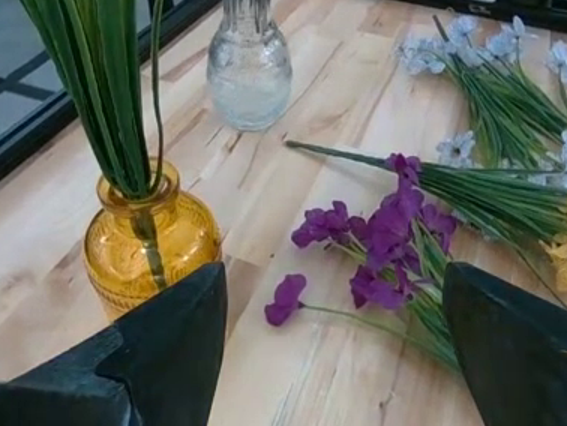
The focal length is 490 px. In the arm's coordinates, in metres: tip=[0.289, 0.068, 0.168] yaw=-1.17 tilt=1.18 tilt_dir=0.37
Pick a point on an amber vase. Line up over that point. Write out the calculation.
Amber vase: pixel (152, 234)
Going straight down, the gripper lands: below the picture
Error right in the picture ≈ -0.065 m
Error up in the picture ≈ 0.074 m
Picture right, in the arm's axes = (cos(yaw), sin(yaw)) = (cos(-1.17), sin(-1.17)) = (0.390, -0.921)
Picture up, in the arm's axes = (-sin(yaw), cos(yaw)) = (0.921, 0.390)
Move = error right × picture right + error up × picture up = -0.065 × (0.390, -0.921) + 0.074 × (0.921, 0.390) = (0.043, 0.089) m
Goal = tip + move = (0.289, 0.068) + (0.043, 0.089) = (0.332, 0.157) m
Length of the move = √(0.043² + 0.089²) = 0.099 m
Lined up already (within 0.02 m)? 0.099 ≥ 0.02, so no
